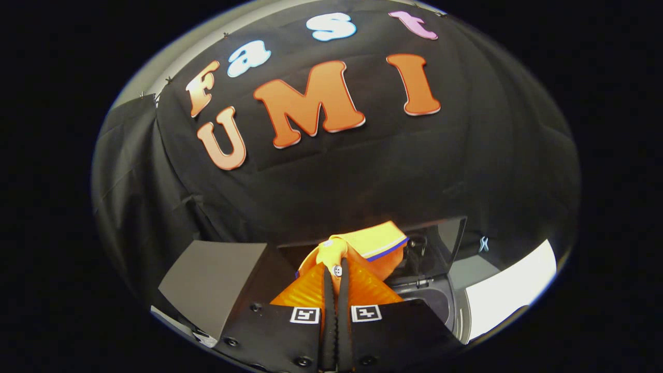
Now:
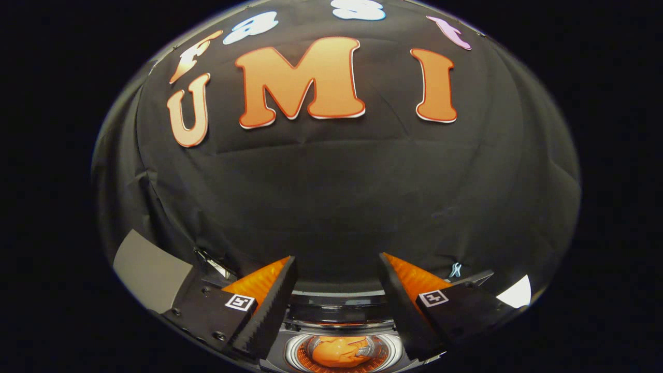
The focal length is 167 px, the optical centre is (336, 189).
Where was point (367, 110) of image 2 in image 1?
[366, 118]
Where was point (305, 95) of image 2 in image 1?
[319, 116]
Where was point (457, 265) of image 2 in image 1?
[483, 239]
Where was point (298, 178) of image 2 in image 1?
[328, 179]
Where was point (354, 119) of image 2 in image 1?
[359, 127]
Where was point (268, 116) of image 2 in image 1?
[294, 136]
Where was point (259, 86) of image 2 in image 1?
[281, 114]
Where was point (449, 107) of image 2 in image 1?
[432, 99]
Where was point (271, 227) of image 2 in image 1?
[313, 222]
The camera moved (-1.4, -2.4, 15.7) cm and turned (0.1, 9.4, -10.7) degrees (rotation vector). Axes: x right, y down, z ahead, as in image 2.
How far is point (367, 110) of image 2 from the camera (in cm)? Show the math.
Match in image 1: (366, 118)
Lens distortion: too large to triangulate
Depth ≈ 42.0 cm
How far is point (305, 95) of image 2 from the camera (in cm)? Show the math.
Match in image 1: (319, 116)
Lens distortion: too large to triangulate
Depth ≈ 39.5 cm
